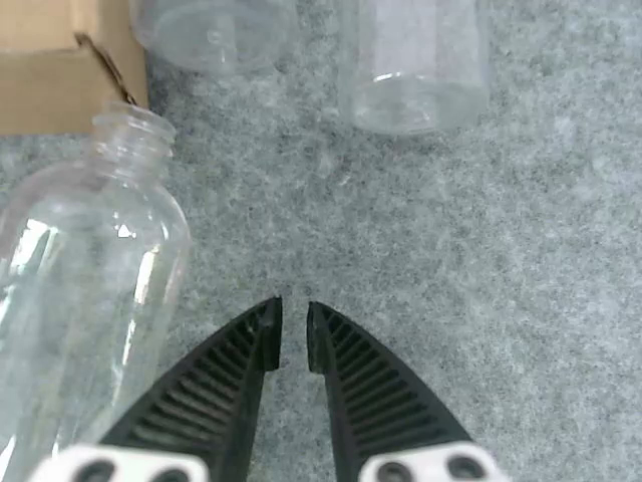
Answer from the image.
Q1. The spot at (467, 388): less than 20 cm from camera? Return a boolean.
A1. true

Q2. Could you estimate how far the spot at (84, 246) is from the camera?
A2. approximately 10 cm

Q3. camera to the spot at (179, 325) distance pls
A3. approximately 13 cm

